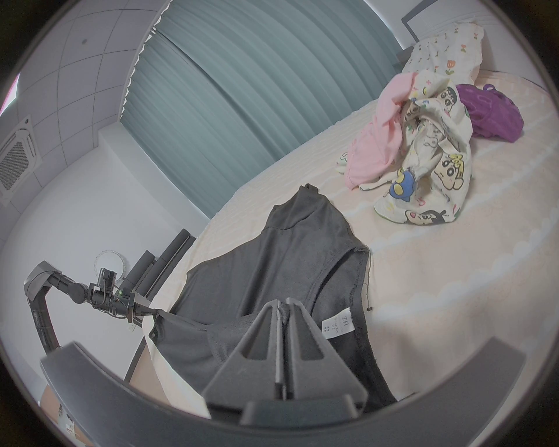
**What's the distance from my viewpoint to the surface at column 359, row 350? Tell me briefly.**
Depth: 9.0 centimetres.

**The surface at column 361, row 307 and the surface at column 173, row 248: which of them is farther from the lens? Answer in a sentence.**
The surface at column 173, row 248 is more distant.

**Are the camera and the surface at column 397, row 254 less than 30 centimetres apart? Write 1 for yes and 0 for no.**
1

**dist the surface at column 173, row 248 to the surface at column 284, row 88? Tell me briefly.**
roughly 243.7 centimetres

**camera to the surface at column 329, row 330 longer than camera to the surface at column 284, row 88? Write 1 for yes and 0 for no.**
0

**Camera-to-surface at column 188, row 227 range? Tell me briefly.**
Estimated at 225.5 centimetres.

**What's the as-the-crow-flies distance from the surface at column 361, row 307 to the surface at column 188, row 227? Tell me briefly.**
Roughly 265.4 centimetres.

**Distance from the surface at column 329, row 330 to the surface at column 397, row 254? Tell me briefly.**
Somewhere around 10.2 centimetres.

